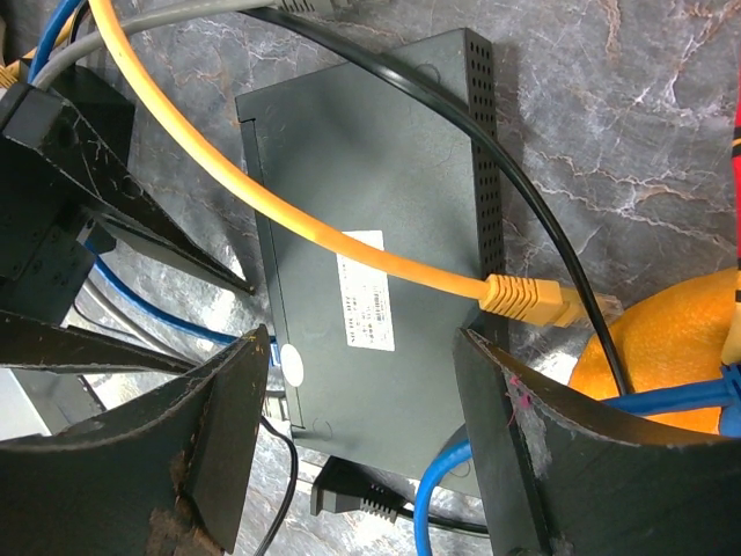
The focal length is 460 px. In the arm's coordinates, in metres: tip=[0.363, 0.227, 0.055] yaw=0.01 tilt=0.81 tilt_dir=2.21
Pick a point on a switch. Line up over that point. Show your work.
Switch: pixel (382, 197)
Going straight down, the gripper lands at: (394, 323)
Error right in the picture ~ -0.004 m
Error up in the picture ~ 0.046 m
Picture right, in the arm's axes = (cos(yaw), sin(yaw)) = (cos(0.01), sin(0.01)) = (1.000, 0.010)
Picture up, in the arm's axes = (-sin(yaw), cos(yaw)) = (-0.010, 1.000)
Move = error right * picture right + error up * picture up = -0.004 * (1.000, 0.010) + 0.046 * (-0.010, 1.000) = (-0.004, 0.046) m
Goal = tip + move = (0.363, 0.227) + (-0.004, 0.046) = (0.359, 0.273) m
Length of the move = sqrt((-0.004)**2 + 0.046**2) = 0.046 m
Lined up already (within 0.02 m)? 0.046 >= 0.02, so no
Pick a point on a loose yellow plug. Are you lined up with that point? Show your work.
Loose yellow plug: pixel (527, 298)
Going straight down, the gripper lands at: (394, 323)
Error right in the picture ~ 0.049 m
Error up in the picture ~ 0.021 m
Picture right, in the arm's axes = (cos(yaw), sin(yaw)) = (cos(0.01), sin(0.01)) = (1.000, 0.010)
Picture up, in the arm's axes = (-sin(yaw), cos(yaw)) = (-0.010, 1.000)
Move = error right * picture right + error up * picture up = 0.049 * (1.000, 0.010) + 0.021 * (-0.010, 1.000) = (0.049, 0.021) m
Goal = tip + move = (0.363, 0.227) + (0.049, 0.021) = (0.412, 0.248) m
Length of the move = sqrt(0.049**2 + 0.021**2) = 0.053 m
Lined up (within 0.02 m)? 0.053 >= 0.02, so no
